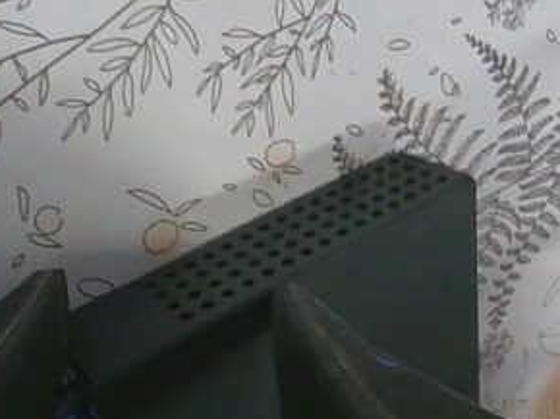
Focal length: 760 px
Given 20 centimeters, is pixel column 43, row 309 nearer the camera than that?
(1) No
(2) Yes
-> (2) Yes
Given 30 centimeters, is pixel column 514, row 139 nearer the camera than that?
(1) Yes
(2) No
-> (1) Yes
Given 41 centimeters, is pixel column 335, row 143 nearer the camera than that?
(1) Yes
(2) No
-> (1) Yes
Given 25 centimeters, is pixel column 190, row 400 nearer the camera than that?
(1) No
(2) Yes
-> (2) Yes
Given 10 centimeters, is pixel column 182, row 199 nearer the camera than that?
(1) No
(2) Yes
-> (1) No
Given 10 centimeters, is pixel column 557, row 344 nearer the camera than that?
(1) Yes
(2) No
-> (2) No
